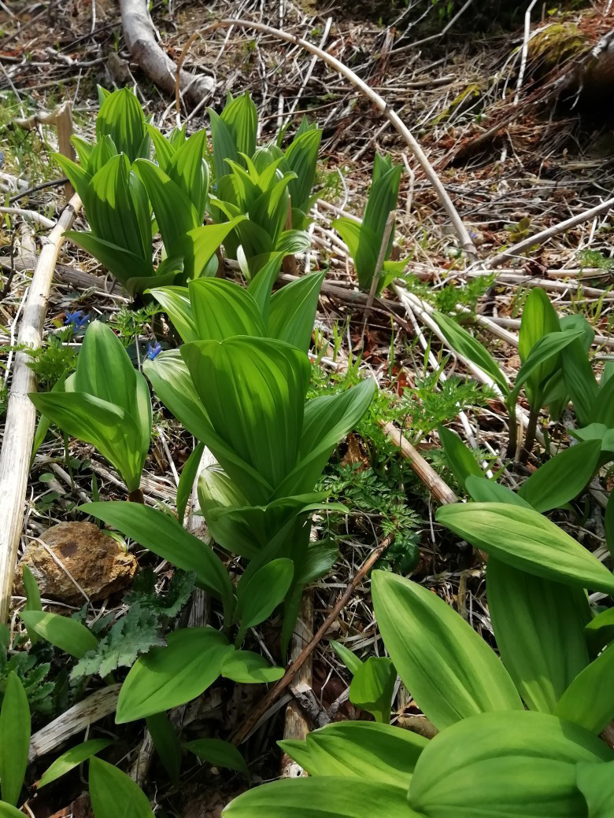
Taking depth into account, the plant stem located at 530,435 and the broad green leaf located at 438,653 are 37.6 centimetres apart.
Going straight from the spot at pixel 527,602 to the spot at pixel 279,698 covers 23.3 centimetres.
Comparing how far the plant stem located at 530,435 and the spot at pixel 527,602 are from the camera, the farther is the plant stem located at 530,435.
The broad green leaf located at 438,653 appears at a camera distance of 49.7 centimetres.
From the viewpoint of this photo, the spot at pixel 279,698 is 59.5 centimetres away.
Looking at the spot at pixel 369,689 and the spot at pixel 130,455, what sits nearer the lens is the spot at pixel 369,689.
Straight-line distance, the spot at pixel 369,689 to the spot at pixel 130,455: 31.4 centimetres.
